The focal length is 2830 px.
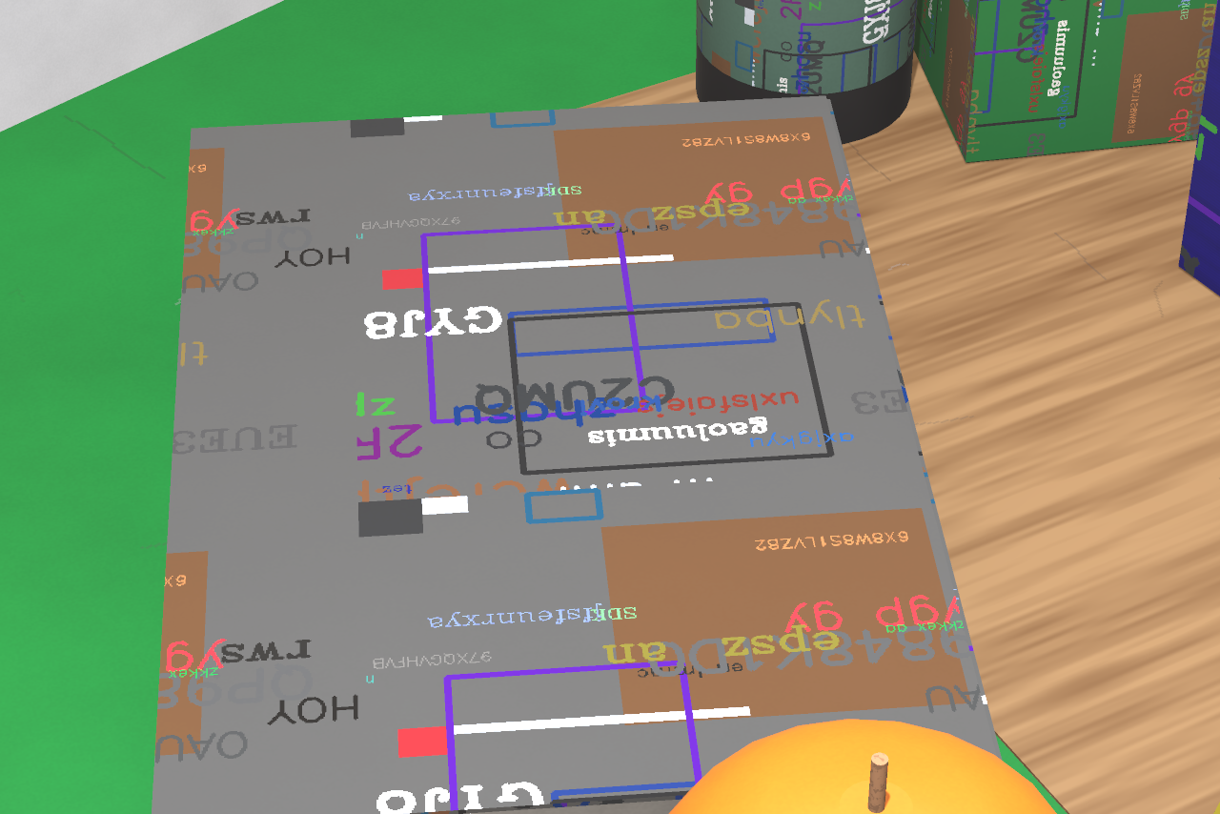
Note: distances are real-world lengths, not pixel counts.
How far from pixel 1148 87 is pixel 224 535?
0.26 m

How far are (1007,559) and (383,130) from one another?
17.9 cm

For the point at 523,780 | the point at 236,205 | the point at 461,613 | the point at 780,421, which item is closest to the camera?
the point at 523,780

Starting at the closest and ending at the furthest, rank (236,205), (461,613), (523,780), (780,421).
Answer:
(523,780), (461,613), (780,421), (236,205)

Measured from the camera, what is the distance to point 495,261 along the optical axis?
0.60 meters

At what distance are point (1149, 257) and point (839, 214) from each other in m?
0.08

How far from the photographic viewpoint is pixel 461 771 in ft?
1.60

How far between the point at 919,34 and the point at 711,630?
23.3 cm

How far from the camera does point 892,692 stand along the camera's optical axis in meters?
0.50

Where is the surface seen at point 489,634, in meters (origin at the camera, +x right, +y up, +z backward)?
(-0.022, -0.041, -0.514)

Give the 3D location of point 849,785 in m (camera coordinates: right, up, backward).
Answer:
(0.036, -0.056, -0.420)

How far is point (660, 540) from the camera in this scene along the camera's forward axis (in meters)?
0.53

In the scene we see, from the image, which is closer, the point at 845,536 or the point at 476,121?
the point at 845,536

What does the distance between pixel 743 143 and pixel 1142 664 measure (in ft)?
0.54

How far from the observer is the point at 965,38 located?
2.147 feet

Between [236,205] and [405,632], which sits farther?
[236,205]

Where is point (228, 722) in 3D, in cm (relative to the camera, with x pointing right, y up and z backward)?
(-6.7, -5.6, -49.7)

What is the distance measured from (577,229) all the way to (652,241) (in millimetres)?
17

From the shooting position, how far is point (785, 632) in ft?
1.69

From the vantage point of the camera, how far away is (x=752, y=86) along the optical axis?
66.7cm

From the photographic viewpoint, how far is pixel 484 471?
0.55 metres

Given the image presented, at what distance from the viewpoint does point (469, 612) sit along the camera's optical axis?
1.702 ft

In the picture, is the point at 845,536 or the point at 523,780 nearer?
the point at 523,780
